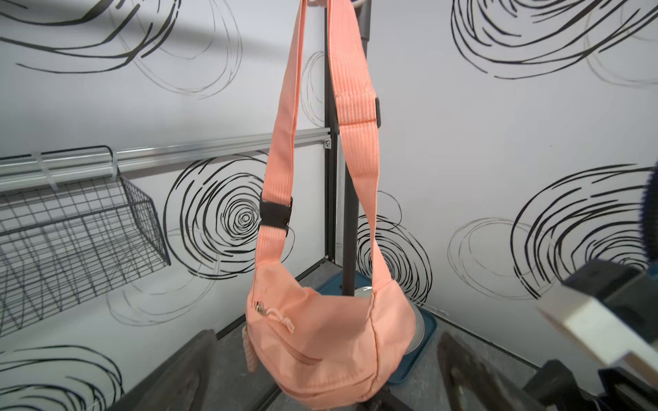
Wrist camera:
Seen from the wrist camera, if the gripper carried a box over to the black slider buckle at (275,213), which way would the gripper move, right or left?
Left

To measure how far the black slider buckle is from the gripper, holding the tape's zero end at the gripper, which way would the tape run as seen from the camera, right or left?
Left

